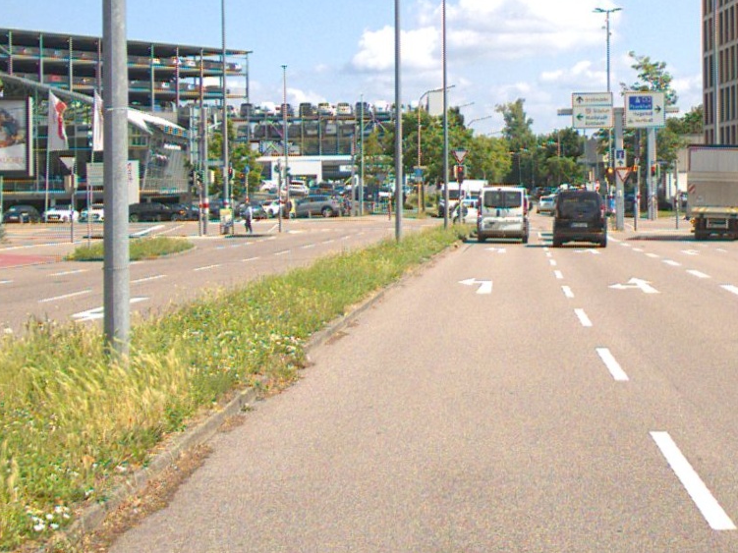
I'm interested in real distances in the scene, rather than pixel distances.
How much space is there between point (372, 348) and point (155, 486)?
27.7 feet

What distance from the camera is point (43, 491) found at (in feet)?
24.4

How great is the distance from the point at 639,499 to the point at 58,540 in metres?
3.01

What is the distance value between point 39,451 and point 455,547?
213 centimetres

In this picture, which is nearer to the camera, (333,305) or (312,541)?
(312,541)

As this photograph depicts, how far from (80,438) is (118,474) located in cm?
31

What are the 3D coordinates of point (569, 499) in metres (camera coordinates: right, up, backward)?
(1.04, -1.10, -8.23)

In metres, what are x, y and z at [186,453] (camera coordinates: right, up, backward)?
(-1.05, -0.97, -9.35)

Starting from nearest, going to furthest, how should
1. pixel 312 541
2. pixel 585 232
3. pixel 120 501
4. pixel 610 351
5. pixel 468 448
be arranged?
pixel 312 541, pixel 120 501, pixel 468 448, pixel 610 351, pixel 585 232

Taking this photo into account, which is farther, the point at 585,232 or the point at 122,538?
the point at 585,232

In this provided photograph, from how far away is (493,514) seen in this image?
7.89 metres

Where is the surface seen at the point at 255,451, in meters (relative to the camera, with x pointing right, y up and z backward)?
(-0.69, -1.02, -9.88)

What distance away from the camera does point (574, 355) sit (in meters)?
15.9

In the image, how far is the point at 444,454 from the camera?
962 centimetres

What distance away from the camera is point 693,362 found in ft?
49.7

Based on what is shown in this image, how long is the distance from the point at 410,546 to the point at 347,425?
383cm

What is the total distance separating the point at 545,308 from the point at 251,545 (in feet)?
52.4

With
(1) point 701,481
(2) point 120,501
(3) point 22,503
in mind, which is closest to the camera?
(3) point 22,503

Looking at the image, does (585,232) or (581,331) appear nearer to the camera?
(581,331)

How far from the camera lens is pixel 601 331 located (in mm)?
18706

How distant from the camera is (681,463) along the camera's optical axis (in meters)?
9.24

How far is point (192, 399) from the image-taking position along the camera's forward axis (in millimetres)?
10592

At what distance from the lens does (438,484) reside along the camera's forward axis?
8701 mm
